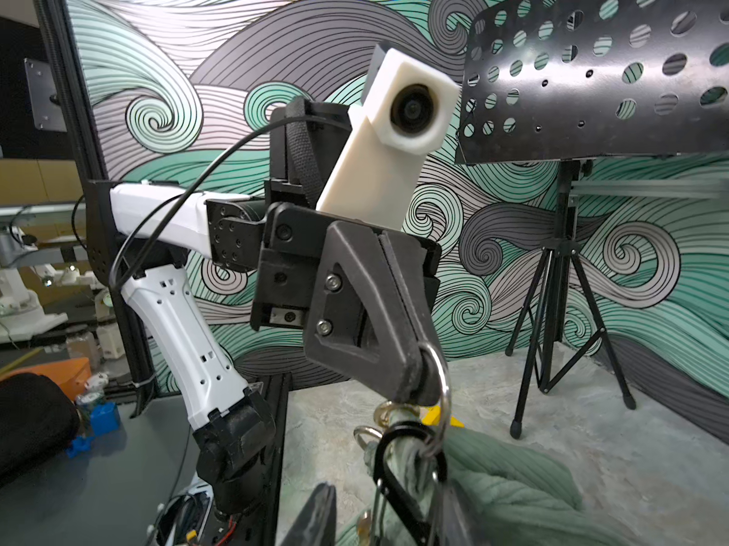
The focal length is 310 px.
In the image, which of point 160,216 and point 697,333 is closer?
point 160,216

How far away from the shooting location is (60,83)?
0.540 m

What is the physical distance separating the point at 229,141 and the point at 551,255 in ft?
2.116

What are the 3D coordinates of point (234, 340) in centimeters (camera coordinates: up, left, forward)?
(-14.3, 29.1, 71.8)

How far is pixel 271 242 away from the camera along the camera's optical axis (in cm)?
15.0

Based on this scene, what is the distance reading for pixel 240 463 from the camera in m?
0.368

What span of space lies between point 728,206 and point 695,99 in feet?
0.907

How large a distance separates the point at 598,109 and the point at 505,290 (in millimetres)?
456

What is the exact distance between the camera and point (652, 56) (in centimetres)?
35.2

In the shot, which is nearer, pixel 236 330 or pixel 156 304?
pixel 156 304

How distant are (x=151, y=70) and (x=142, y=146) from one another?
128 mm

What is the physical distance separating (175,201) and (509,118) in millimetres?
510

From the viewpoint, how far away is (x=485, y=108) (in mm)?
555

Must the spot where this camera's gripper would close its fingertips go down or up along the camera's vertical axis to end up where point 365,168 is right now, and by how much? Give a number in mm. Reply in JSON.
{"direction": "up", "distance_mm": 97}

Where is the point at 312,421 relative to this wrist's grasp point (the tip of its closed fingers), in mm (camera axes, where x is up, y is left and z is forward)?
(-209, 100, 485)

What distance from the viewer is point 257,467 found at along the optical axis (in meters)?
0.406

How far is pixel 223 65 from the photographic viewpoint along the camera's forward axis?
0.590 meters

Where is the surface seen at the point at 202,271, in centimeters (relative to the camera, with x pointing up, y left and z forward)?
(0.4, 34.2, 67.3)

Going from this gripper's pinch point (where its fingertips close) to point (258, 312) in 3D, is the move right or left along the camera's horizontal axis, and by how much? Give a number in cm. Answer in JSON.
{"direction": "left", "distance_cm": 6.0}

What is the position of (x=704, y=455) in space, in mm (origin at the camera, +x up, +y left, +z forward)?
(-265, -527, 443)

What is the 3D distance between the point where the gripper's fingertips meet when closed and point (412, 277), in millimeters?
58

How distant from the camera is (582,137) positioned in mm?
422

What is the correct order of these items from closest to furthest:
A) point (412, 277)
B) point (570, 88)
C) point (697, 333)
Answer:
point (412, 277) → point (570, 88) → point (697, 333)

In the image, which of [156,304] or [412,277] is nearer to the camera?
[412,277]

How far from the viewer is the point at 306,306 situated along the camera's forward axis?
6.19 inches

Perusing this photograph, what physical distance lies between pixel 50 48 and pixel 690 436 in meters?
1.207

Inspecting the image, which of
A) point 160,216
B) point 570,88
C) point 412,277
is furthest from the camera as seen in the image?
point 570,88
